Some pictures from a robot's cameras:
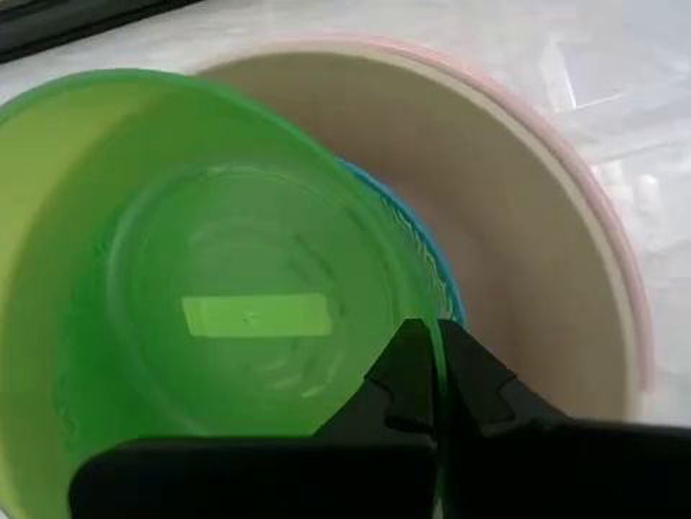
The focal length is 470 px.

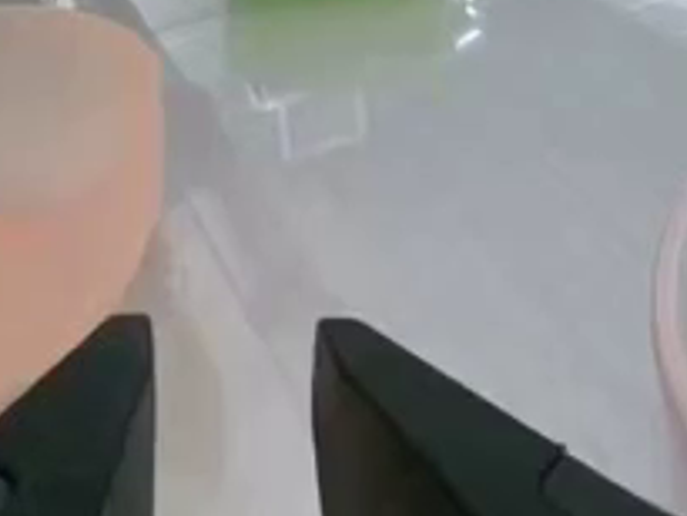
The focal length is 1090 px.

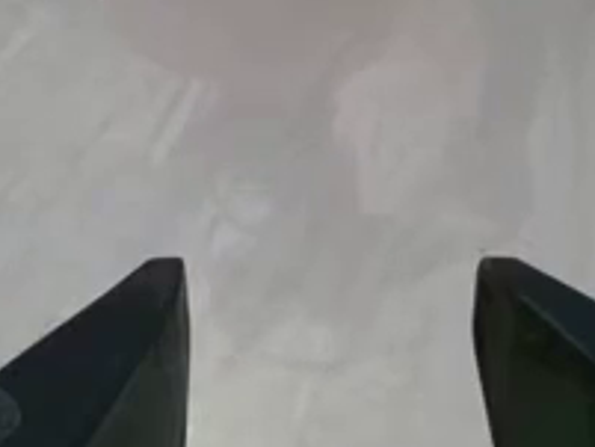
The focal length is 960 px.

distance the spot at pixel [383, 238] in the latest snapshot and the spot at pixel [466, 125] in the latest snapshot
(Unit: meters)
Approximately 0.076 m.
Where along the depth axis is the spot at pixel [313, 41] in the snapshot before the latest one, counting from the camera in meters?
Close to 0.486 m.
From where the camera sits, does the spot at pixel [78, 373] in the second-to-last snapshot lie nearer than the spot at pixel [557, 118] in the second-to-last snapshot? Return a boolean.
true
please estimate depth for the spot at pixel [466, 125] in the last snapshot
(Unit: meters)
Roughly 0.371 m from the viewpoint.
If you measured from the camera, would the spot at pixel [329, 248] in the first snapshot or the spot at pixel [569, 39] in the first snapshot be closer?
Pretty sure it's the spot at pixel [329, 248] in the first snapshot.
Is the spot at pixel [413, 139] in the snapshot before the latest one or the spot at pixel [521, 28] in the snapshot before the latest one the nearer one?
Going with the spot at pixel [413, 139] in the snapshot before the latest one.
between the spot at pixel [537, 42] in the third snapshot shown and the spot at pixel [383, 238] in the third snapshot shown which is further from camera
That's the spot at pixel [537, 42] in the third snapshot shown.
